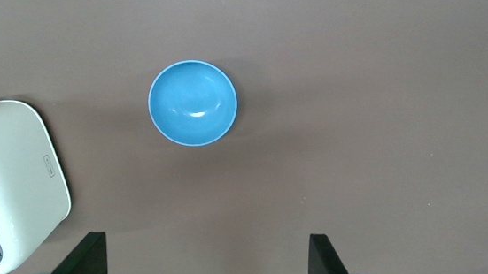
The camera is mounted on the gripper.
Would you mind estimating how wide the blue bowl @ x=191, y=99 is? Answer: Around 0.136 meters, I'd say.
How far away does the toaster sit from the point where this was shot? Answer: That's 0.456 meters.
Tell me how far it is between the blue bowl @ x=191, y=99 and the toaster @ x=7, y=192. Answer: Roughly 0.288 meters in a straight line.
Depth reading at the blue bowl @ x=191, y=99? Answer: Close to 0.560 meters.
